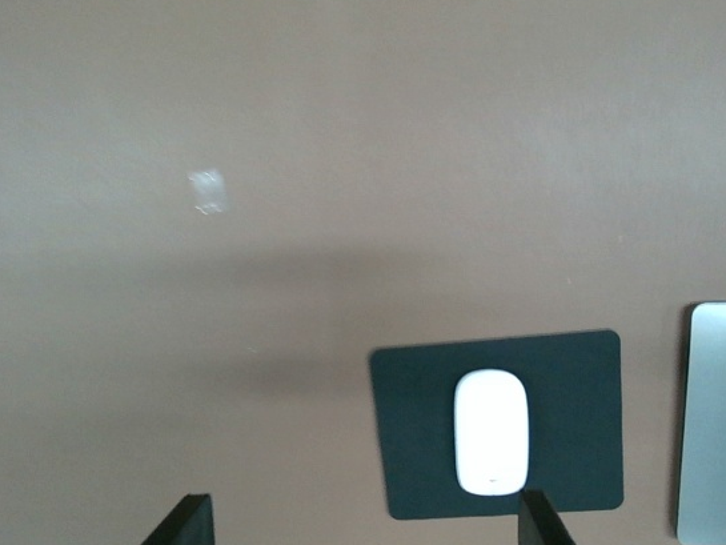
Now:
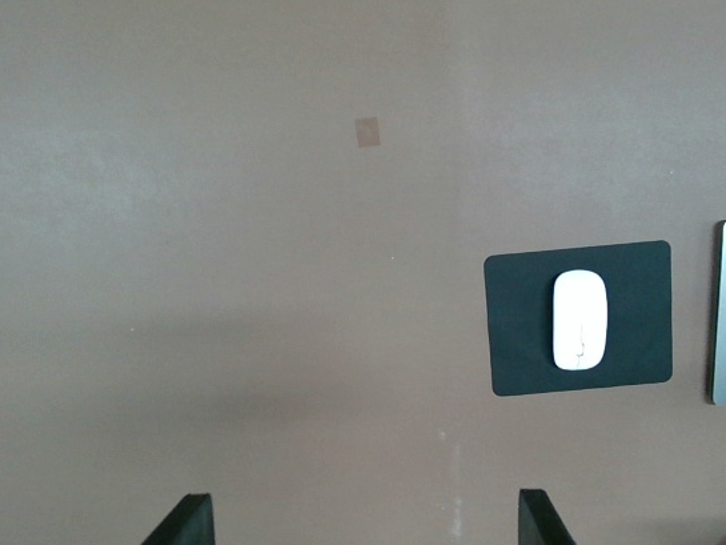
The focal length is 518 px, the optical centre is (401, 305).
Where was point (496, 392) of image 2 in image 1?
[392, 514]
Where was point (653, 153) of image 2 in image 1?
[594, 213]
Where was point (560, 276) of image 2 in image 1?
[465, 377]
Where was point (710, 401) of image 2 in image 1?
[675, 537]
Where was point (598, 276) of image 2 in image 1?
[516, 377]
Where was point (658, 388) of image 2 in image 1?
[605, 516]
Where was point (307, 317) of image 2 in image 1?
[151, 419]
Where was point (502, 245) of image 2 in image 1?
[392, 335]
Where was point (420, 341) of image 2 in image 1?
[292, 451]
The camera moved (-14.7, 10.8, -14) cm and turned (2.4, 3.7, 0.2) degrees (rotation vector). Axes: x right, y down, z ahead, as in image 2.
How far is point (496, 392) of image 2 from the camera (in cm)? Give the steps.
Same point in image 1: (392, 514)
Lens distortion: small
Corrected for the turn = (392, 514) rotated by (-2.4, -3.7, -0.2) degrees = (359, 540)
Parallax in y = 540 − 392 = 148 px
Pixels from centre = 540 − 305 = 235 px
Depth = (focal length × move down − pixels from centre × move ahead) ÷ parallax = (518 × 10.8 − 235 × (-14)) ÷ 148 = (5594.4 − (-3290)) ÷ 148 = 8884.4 ÷ 148 = 60.0 cm
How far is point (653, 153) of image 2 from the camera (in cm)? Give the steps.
Same point in image 1: (594, 213)
Lens distortion: small
Corrected for the turn = (594, 213) rotated by (-2.4, -3.7, -0.2) degrees = (555, 236)
Parallax in x = 555 − 653 = -98 px
Pixels from centre = 555 − 401 = 154 px
Depth = (focal length × move right − pixels from centre × move ahead) ÷ parallax = (518 × (-14.7) − 154 × (-14)) ÷ (-98) = (-7614.6 − (-2156)) ÷ (-98) = -5458.6 ÷ (-98) = 55.7 cm
